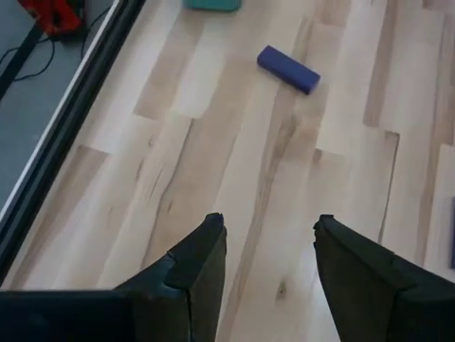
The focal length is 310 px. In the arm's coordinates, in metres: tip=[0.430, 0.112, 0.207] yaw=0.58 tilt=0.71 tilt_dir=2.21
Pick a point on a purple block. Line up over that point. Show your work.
Purple block: pixel (275, 61)
Spot straight below the gripper: (266, 268)
Offset right in the image ~ 0.016 m
Offset up in the image ~ 0.233 m
Image right, in the arm's axes = (cos(yaw), sin(yaw)) = (cos(0.58), sin(0.58)) = (0.836, 0.548)
Image up, in the arm's axes = (-sin(yaw), cos(yaw)) = (-0.548, 0.836)
Move = offset right * image right + offset up * image up = 0.016 * (0.836, 0.548) + 0.233 * (-0.548, 0.836) = (-0.114, 0.204) m
New position = tip + move = (0.430, 0.112) + (-0.114, 0.204) = (0.316, 0.316) m
Length of the move = sqrt((-0.114)**2 + 0.204**2) = 0.234 m
Lined up before the move (within 0.02 m)? 0.234 >= 0.02, so no
